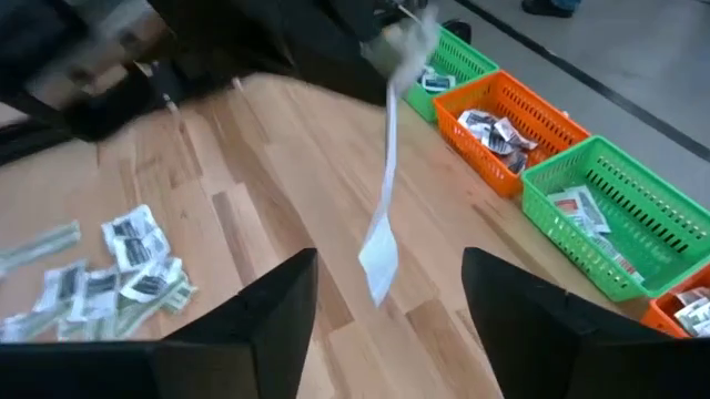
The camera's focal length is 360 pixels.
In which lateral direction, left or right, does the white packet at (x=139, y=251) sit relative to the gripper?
Left, no doubt.
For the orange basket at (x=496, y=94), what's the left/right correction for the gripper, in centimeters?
16.9 cm right, roughly.
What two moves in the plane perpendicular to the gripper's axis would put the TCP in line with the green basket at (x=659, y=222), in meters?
It's 0.287 m right and 0.091 m down in the gripper's frame.
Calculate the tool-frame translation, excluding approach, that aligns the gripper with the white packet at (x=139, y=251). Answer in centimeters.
To center the white packet at (x=139, y=251) on the tool axis, the gripper moves 26.3 cm left and 14.1 cm down.
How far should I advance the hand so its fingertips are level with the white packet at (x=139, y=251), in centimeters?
Looks like 26.2 cm.
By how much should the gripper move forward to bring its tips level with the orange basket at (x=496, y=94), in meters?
Around 0.404 m forward.
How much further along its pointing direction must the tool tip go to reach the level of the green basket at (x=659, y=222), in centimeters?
Roughly 23.1 cm ahead of the tips.
